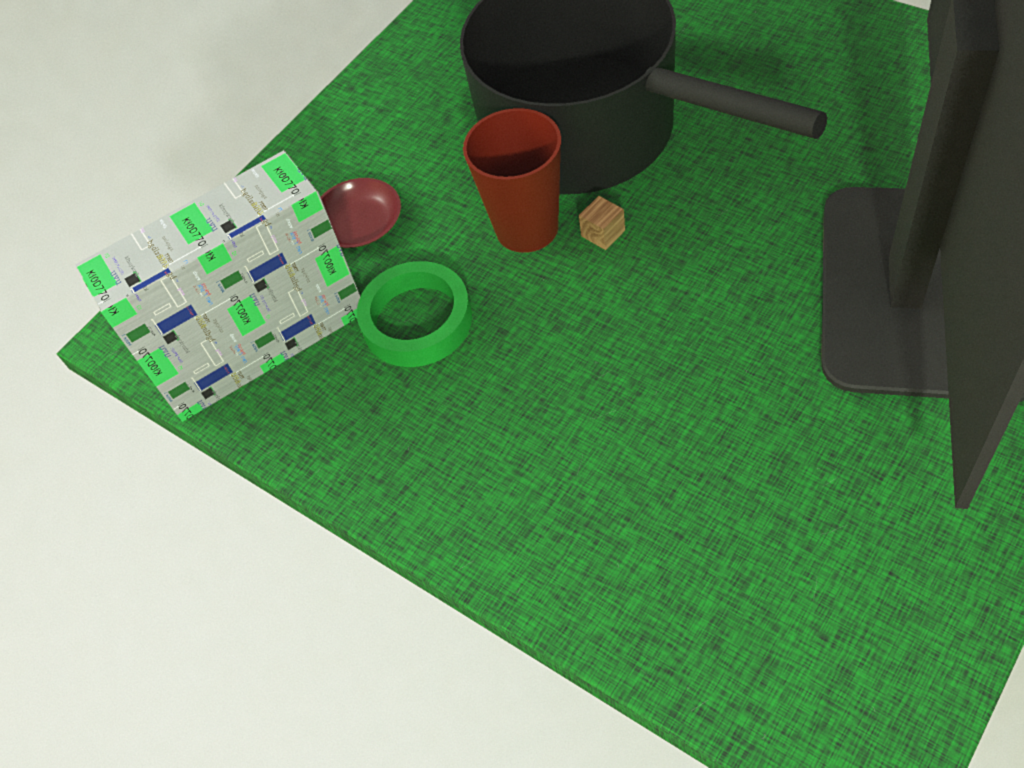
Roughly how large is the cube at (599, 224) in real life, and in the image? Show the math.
Physical size ≈ 4.2 cm
Endpoints: (586, 238), (618, 206)
Size in pixels = √((618 − 586)² + (238 − 206)²) = 45 px
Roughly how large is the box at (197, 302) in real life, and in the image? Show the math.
Physical size ≈ 18.9 cm
Endpoints: (125, 344), (331, 227)
Size in pixels = √((331 − 125)² + (344 − 227)²) = 237 px
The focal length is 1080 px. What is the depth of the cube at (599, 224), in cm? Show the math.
Distance = focal length × physical size / size in pixels = 1080 × 4.2 / 45 = 100.8 cm
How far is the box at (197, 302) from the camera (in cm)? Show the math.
Distance = focal length × physical size / size in pixels = 1080 × 18.9 / 237 = 86.1 cm
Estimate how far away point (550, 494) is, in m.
0.87
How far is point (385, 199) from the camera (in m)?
1.06
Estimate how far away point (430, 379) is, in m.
0.95
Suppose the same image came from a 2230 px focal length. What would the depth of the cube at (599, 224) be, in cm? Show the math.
Distance = focal length × physical size / size in pixels = 2230 × 4.2 / 45 = 208.1 cm
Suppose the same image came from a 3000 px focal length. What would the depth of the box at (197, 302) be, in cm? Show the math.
Distance = focal length × physical size / size in pixels = 3000 × 18.9 / 237 = 239.2 cm
